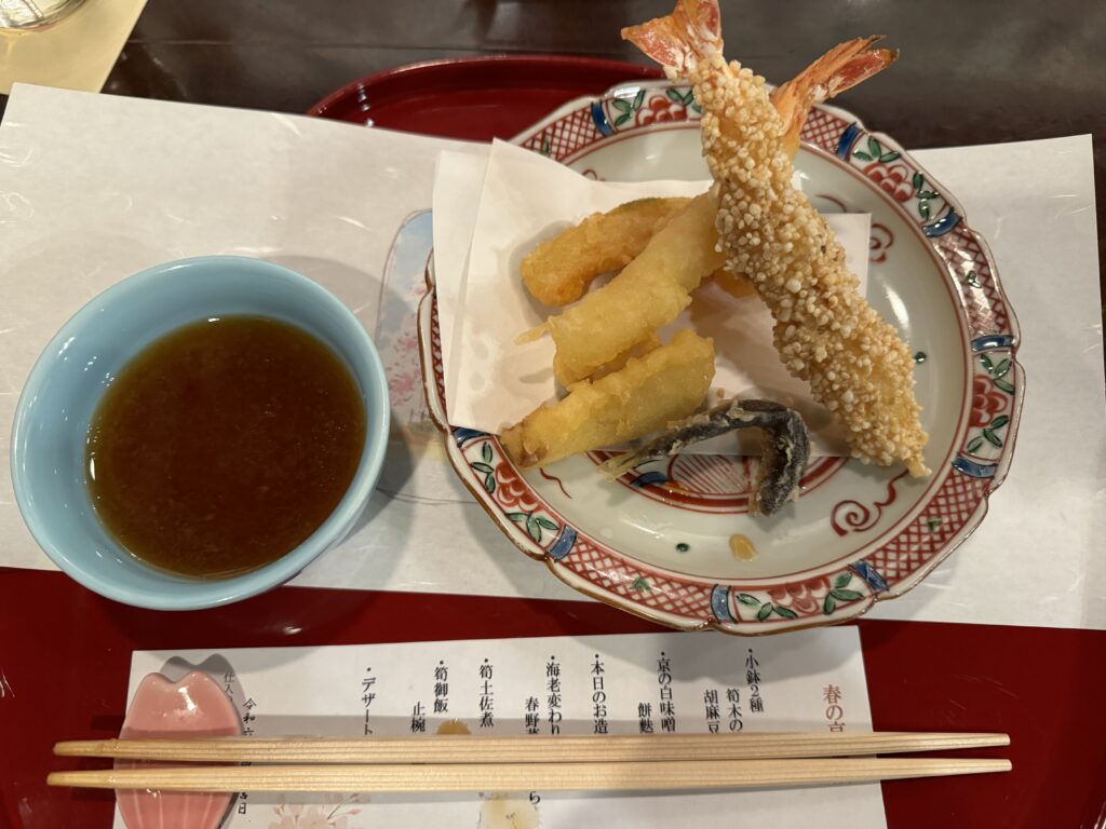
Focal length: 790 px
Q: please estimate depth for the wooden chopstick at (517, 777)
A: 7.6 inches
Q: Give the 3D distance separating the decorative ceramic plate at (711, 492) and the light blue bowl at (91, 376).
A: 6.5 inches
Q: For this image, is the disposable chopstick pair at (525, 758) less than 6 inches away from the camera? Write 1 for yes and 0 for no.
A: 0
